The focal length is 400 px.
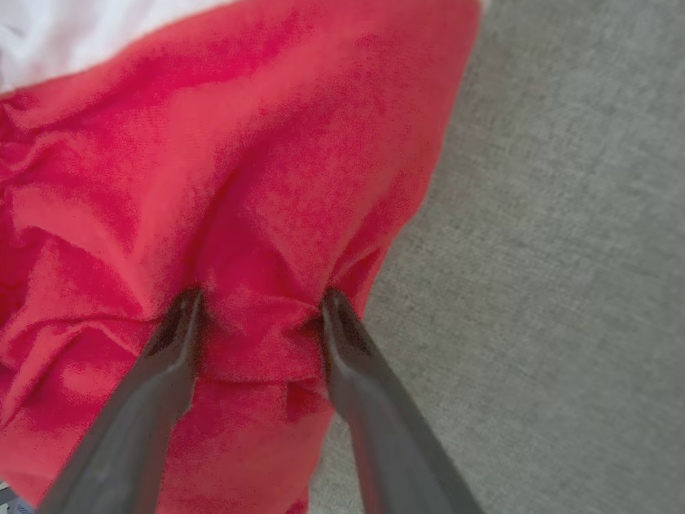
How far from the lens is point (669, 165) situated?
0.08m

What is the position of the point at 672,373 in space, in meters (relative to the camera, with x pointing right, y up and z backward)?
(0.068, -0.024, -0.092)

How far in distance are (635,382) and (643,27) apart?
7.0 cm

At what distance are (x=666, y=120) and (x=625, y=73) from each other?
0.038ft

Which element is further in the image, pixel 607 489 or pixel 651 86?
pixel 607 489

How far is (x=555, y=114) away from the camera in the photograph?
84 millimetres

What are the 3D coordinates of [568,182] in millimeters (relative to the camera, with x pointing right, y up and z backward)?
(44, 15, -87)

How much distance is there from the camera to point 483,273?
0.305 feet

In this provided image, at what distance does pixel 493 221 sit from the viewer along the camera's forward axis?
0.09 metres

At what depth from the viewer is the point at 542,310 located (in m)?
0.09

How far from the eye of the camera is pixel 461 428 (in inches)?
4.07

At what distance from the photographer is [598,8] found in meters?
0.08

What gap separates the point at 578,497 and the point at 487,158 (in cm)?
8.4

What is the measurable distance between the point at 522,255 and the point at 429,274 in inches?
0.74

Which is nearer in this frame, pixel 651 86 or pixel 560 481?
pixel 651 86

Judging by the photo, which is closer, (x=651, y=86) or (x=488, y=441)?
(x=651, y=86)

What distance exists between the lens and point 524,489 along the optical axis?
105 millimetres

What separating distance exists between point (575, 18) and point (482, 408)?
0.08 meters

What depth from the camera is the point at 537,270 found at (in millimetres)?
91

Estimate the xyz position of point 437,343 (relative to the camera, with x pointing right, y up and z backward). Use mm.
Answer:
(22, -20, -98)
